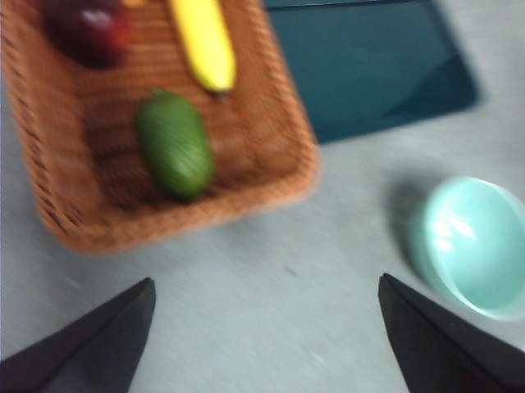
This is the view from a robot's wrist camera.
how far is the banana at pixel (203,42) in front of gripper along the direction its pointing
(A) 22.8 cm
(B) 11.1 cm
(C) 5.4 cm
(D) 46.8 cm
(A) 22.8 cm
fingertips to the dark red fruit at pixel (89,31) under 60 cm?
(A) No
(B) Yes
(B) Yes
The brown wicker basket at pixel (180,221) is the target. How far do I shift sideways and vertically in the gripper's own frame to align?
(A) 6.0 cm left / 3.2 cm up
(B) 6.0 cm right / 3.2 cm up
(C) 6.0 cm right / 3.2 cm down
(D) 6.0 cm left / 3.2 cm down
(D) 6.0 cm left / 3.2 cm down
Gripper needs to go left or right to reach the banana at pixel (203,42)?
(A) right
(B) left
(B) left
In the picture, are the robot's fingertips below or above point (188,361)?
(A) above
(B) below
(A) above
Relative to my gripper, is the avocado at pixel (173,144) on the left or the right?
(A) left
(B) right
(A) left
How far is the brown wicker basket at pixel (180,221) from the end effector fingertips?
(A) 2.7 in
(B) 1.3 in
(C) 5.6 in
(C) 5.6 in
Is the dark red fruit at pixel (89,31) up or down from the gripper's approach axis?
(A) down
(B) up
(B) up
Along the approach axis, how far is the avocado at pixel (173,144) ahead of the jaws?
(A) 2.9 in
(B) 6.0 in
(B) 6.0 in
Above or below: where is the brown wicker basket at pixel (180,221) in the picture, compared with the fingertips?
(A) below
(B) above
(B) above
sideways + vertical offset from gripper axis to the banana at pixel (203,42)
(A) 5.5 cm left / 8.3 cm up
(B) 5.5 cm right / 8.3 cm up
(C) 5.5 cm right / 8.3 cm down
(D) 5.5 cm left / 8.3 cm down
(A) 5.5 cm left / 8.3 cm up
